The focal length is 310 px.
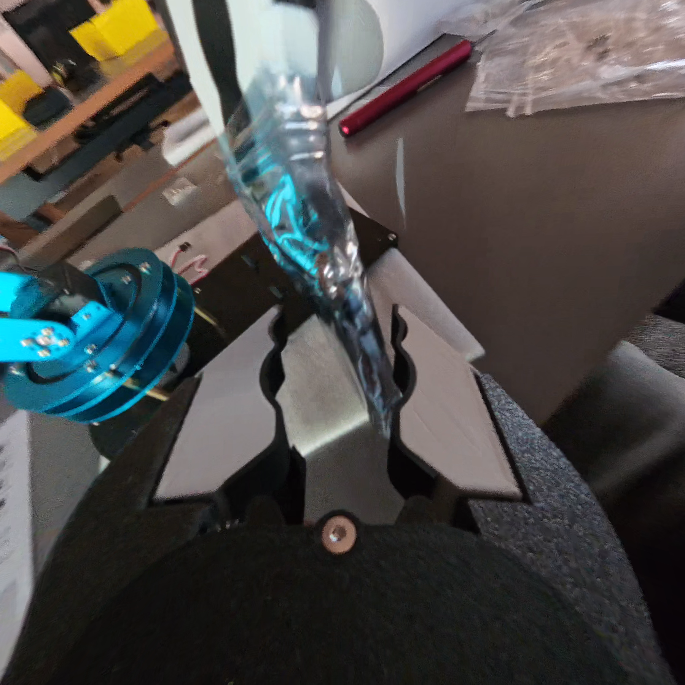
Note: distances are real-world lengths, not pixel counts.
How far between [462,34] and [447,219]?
306mm

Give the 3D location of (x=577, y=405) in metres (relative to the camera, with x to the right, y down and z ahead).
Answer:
(0.194, 0.052, 0.255)

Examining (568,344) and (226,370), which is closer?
(226,370)

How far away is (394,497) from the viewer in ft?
0.541

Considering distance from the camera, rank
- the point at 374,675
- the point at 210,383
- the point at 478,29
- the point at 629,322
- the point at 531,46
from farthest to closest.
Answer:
1. the point at 478,29
2. the point at 531,46
3. the point at 629,322
4. the point at 210,383
5. the point at 374,675

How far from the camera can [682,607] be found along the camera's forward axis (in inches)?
5.94

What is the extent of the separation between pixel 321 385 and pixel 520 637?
168 millimetres

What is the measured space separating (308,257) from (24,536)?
31.7 cm

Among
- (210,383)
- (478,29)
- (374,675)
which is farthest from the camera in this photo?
(478,29)

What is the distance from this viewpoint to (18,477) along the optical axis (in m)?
0.271

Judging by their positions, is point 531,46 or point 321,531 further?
point 531,46

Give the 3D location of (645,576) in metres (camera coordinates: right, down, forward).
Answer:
(0.169, 0.130, 0.174)

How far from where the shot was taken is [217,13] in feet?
0.334

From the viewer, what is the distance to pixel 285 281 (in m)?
0.254

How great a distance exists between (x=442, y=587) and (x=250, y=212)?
0.400 feet

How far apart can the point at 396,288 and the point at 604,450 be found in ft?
0.649

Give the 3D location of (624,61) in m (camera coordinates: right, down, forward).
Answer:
(0.235, -0.236, 0.251)

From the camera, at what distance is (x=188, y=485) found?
0.208 ft

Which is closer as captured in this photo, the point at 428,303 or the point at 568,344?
the point at 568,344

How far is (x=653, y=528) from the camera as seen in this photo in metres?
0.203

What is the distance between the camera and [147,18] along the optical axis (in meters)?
1.084

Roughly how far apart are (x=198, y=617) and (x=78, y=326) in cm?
19.7

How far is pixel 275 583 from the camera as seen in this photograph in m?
0.047
